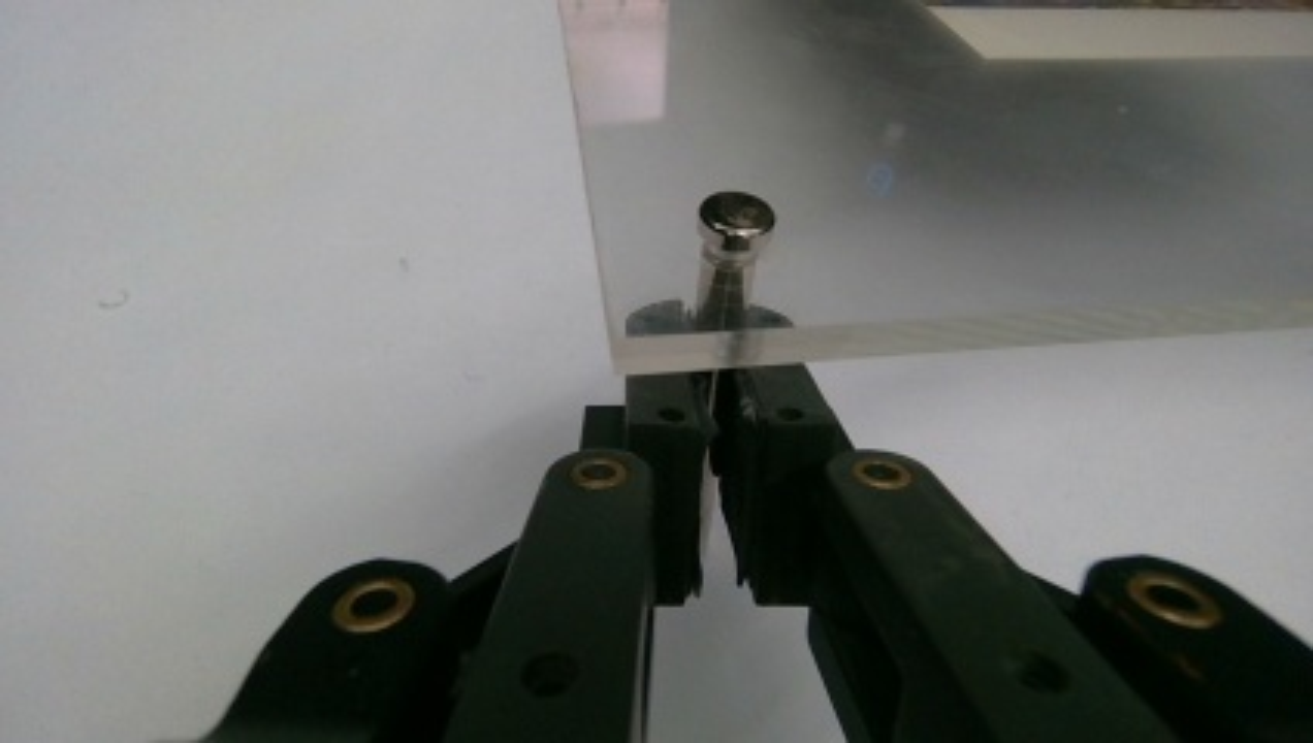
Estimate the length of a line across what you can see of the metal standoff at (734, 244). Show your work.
Real size ≈ 1.8 cm
Opposite edges: (730, 325), (738, 192)
Size in pixels = √((738 − 730)² + (325 − 192)²) = 133 px
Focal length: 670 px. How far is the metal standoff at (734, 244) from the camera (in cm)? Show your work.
Distance = focal length × real size / size in pixels = 670 × 1.8 / 133 = 9.1 cm
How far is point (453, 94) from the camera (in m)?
0.183
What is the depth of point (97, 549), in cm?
10.9
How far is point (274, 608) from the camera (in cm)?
10.8
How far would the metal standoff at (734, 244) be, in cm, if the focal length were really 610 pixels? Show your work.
Distance = focal length × real size / size in pixels = 610 × 1.8 / 133 = 8.3 cm
